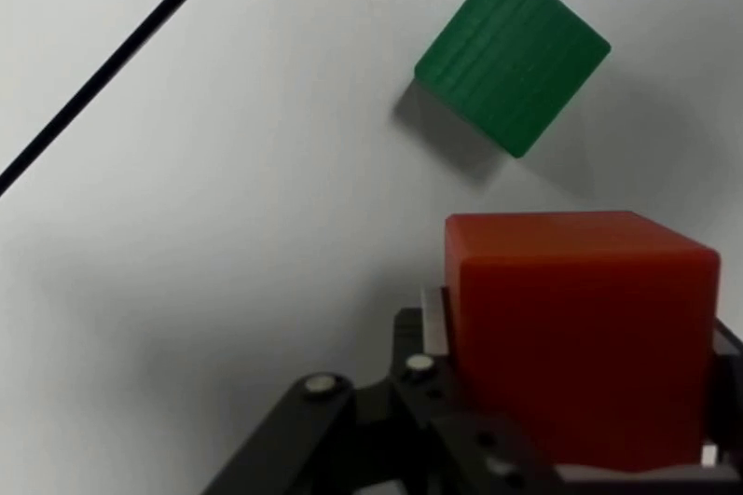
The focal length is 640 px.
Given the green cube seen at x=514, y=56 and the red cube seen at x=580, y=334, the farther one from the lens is the green cube.
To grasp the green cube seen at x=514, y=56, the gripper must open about 4.9 cm.
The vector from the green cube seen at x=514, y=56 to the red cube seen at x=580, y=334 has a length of 12.0 cm.
